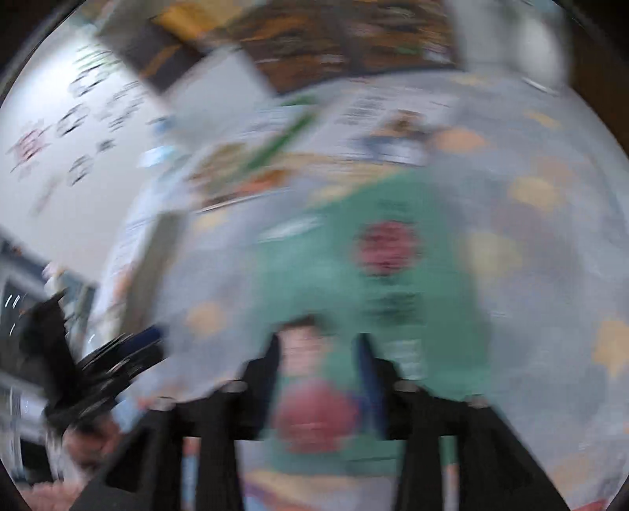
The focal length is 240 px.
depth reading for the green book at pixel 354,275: 18.1 centimetres
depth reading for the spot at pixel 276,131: 31.1 centimetres
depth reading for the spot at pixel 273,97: 45.6 centimetres
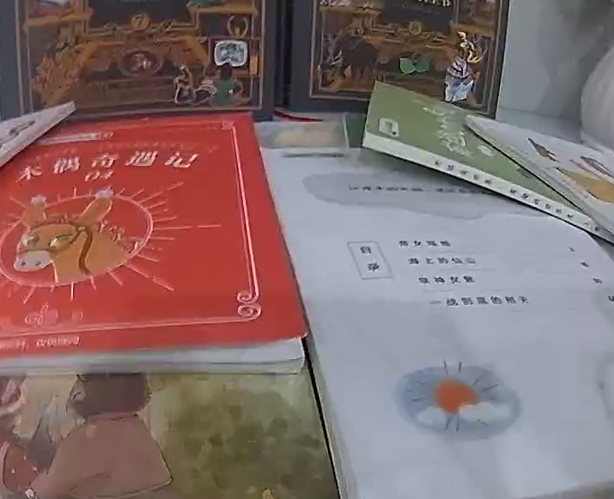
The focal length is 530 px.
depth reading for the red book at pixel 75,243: 19.5 centimetres
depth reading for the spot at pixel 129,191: 23.6 centimetres
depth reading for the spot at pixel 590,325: 18.6 centimetres
